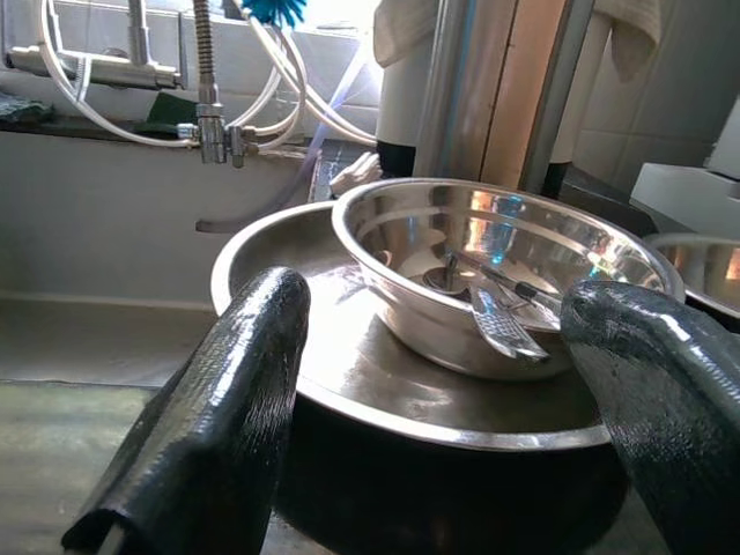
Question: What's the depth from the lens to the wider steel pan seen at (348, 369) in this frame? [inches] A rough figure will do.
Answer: The wider steel pan seen at (348, 369) sits about 7 in away.

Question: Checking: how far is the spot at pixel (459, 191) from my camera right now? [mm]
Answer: The camera is 250 mm from the spot at pixel (459, 191).

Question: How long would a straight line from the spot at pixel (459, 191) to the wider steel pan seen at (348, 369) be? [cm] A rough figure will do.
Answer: About 12 cm, straight-line.

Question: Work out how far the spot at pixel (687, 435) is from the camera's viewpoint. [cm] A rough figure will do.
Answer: It's about 6 cm away.

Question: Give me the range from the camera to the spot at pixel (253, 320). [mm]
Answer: About 74 mm.

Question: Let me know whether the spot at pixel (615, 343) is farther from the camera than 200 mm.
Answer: Nope.

